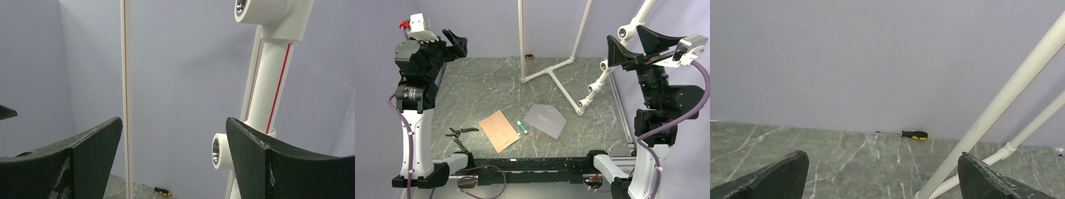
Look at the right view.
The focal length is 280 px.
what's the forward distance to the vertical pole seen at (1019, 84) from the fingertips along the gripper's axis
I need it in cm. 19.8
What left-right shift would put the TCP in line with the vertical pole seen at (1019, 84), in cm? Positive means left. -17.5
